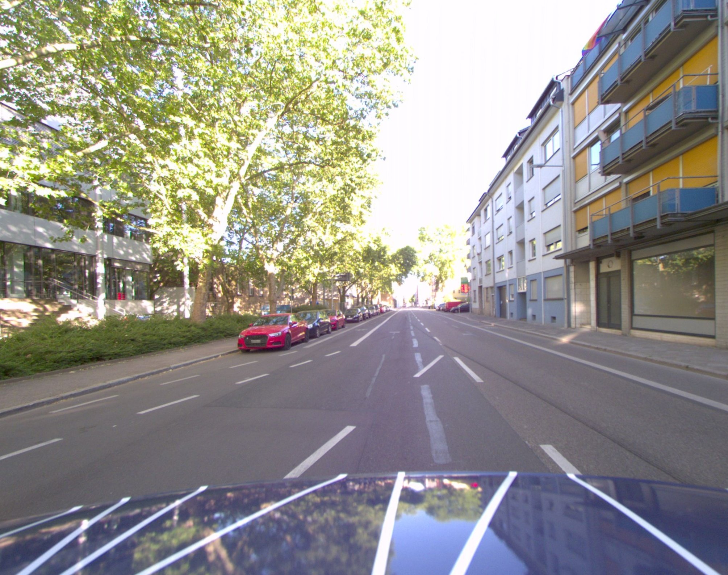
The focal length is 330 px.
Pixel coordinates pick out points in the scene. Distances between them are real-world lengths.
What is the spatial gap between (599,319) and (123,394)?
16.9 metres

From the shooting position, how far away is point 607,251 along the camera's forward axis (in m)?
12.8

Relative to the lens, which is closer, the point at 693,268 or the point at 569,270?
the point at 693,268

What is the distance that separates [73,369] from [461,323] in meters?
23.1

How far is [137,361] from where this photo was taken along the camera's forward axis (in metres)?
11.4

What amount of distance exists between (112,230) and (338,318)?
1828 cm

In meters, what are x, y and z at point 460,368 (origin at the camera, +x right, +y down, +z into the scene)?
(2.55, 2.09, 8.14)

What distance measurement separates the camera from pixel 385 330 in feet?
68.4

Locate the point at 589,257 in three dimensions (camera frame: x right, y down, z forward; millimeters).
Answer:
(10701, -1387, 14463)

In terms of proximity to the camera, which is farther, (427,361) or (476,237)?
(476,237)

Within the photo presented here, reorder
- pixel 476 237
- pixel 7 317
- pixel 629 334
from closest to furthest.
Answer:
pixel 629 334
pixel 7 317
pixel 476 237

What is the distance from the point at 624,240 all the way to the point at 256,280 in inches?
2052

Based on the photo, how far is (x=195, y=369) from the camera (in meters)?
10.4

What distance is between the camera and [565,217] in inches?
637

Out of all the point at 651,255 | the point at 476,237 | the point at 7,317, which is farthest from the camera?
the point at 476,237

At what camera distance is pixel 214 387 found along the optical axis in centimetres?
766

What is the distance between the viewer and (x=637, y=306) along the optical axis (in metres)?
11.5

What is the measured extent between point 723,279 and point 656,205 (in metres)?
2.67

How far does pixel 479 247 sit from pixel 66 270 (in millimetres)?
39187

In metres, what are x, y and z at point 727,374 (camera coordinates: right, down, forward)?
(7.75, 1.83, 6.00)

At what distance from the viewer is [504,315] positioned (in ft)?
96.3

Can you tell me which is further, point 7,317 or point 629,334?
point 7,317

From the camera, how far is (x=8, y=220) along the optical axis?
67.7 ft
